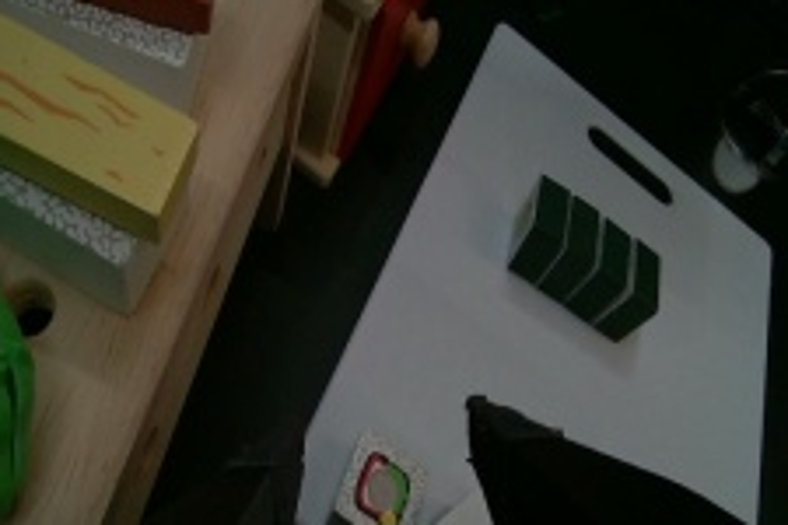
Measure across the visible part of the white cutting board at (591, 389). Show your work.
Physical span ≈ 27.7 cm
Edge pixels: (374, 287), (758, 467)
Span in the image = sqrt((758 - 374)^2 + (467 - 287)^2) = 424 px
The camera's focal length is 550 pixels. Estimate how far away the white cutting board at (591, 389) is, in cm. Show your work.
Distance = focal length * physical span / span in the image = 550 * 27.7 / 424 = 35.9 cm
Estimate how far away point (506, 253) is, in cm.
36.2
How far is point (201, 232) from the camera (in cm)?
16.4
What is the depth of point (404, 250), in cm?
33.9
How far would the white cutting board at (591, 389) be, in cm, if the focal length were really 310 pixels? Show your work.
Distance = focal length * physical span / span in the image = 310 * 27.7 / 424 = 20.3 cm
